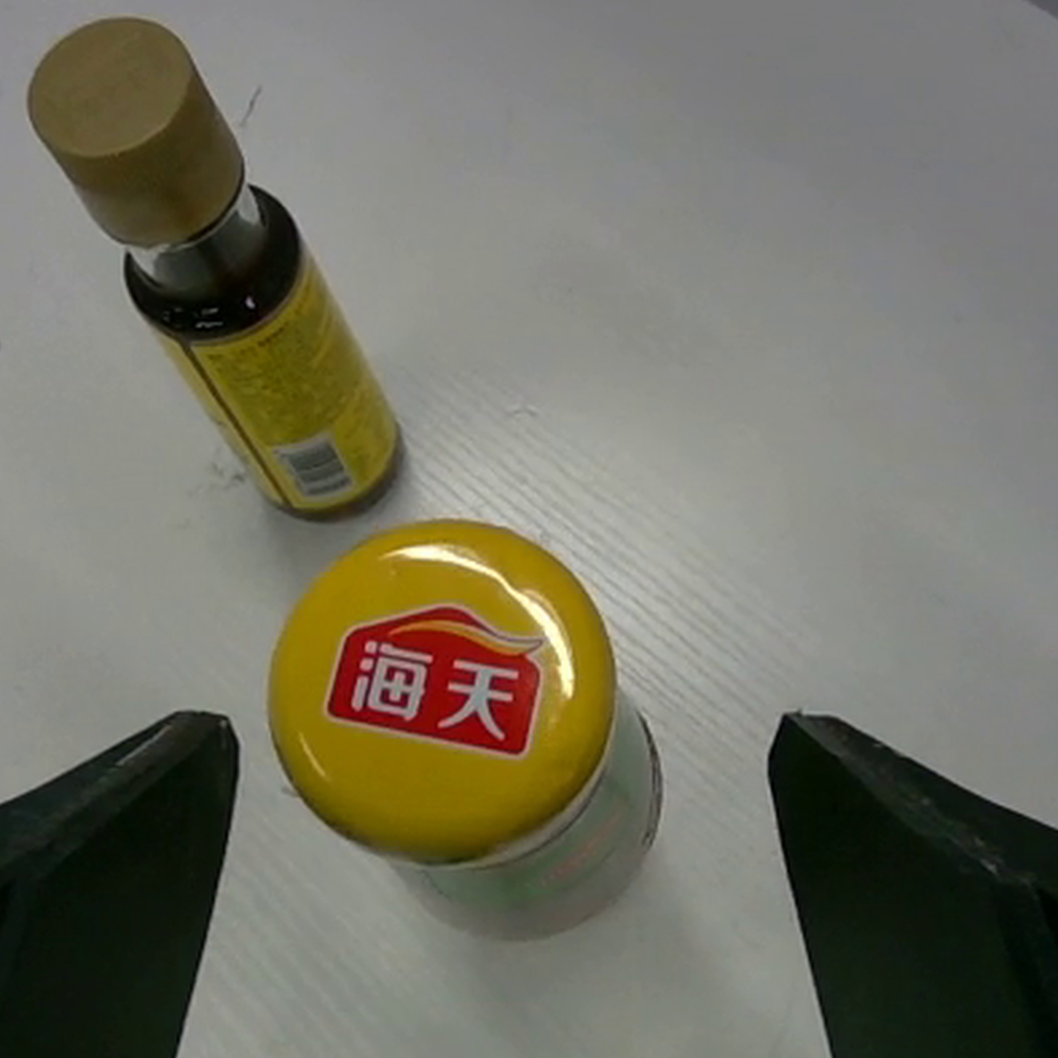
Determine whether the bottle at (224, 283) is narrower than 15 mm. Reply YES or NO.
NO.
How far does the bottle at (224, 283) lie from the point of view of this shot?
Approximately 8.0 in.
